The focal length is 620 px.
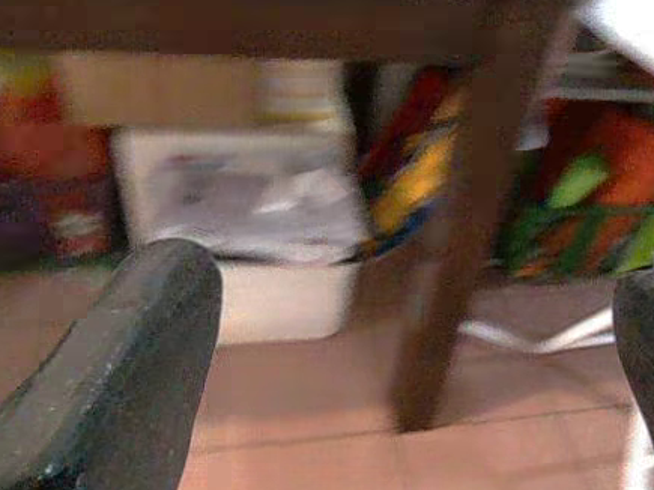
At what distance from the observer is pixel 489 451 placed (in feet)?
2.979

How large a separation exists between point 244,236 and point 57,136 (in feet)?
1.215

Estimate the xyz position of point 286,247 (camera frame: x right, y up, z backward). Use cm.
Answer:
(-5.7, -0.3, -88.0)

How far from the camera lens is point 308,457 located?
89.5 cm

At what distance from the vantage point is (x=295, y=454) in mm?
899

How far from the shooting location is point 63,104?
0.966 metres

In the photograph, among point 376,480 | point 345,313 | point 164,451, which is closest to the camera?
point 164,451

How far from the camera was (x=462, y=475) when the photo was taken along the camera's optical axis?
2.890 feet

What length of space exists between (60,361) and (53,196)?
1.079 metres

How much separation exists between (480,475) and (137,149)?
720 millimetres

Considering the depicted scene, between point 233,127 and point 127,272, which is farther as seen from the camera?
point 233,127

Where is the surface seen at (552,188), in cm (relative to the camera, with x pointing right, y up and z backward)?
(37.8, 9.5, -100.1)

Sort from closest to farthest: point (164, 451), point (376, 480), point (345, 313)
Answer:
point (164, 451) → point (376, 480) → point (345, 313)

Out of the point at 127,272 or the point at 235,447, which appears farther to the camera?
the point at 235,447

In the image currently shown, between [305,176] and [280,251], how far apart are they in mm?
140

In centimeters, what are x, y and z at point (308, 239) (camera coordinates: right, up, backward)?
(-2.5, 0.8, -88.4)

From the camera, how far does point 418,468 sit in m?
0.887

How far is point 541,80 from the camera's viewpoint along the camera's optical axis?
1.738ft

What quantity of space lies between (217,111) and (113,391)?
97.0 cm

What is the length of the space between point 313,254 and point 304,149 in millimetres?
208

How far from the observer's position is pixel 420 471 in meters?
0.885

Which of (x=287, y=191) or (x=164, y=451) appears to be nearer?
(x=164, y=451)

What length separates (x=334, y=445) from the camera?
90.9 cm
